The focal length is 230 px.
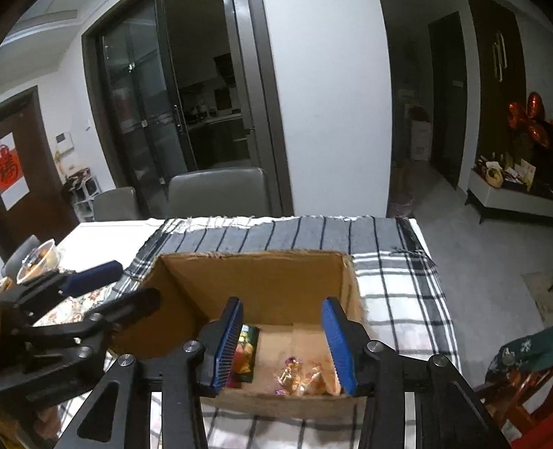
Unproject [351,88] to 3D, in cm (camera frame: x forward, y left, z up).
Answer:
(98.9, -37.3, 70.4)

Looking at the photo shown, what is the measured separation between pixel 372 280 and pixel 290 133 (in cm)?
104.3

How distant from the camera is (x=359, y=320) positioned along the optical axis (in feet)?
0.537

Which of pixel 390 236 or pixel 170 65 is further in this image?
pixel 170 65

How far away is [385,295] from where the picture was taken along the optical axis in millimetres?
345

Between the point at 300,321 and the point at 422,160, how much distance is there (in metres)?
3.408

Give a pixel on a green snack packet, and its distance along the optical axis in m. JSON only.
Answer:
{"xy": [247, 352], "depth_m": 0.277}

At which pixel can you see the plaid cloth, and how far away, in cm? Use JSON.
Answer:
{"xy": [395, 301], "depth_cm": 32.9}

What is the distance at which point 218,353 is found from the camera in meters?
0.076

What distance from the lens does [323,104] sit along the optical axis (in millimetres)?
1075

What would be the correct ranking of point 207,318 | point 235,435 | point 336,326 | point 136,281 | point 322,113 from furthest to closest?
point 322,113
point 136,281
point 207,318
point 235,435
point 336,326

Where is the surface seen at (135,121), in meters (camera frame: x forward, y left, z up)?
(1.451, 1.120, 0.839)

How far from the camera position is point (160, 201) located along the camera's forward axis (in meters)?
1.862

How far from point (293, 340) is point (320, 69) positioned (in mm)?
1186

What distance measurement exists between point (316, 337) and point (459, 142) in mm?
2733

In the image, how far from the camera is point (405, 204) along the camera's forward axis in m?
1.491

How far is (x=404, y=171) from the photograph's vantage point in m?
2.492

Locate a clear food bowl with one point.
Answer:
(40,259)

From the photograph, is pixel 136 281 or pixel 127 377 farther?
pixel 136 281

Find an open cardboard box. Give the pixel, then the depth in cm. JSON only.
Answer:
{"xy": [257, 278], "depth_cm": 26.4}

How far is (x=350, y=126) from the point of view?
3.645 ft
